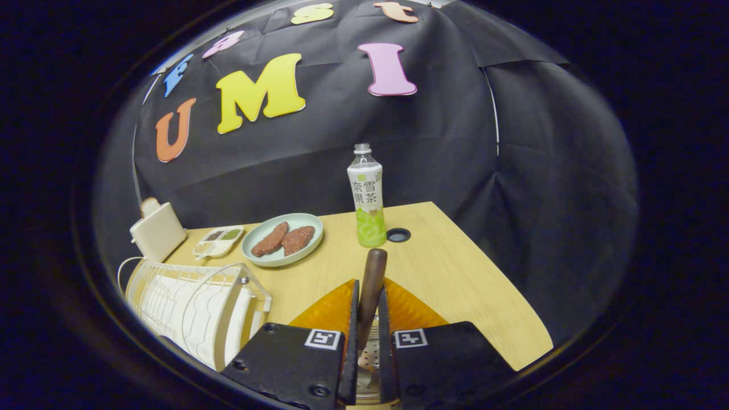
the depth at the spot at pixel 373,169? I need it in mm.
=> 283
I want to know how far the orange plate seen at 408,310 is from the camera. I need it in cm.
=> 9.1
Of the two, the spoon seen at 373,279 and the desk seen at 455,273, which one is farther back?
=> desk
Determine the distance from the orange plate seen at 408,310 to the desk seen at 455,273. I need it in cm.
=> 20.6
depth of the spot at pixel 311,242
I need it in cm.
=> 36.6
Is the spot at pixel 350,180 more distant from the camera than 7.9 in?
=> yes
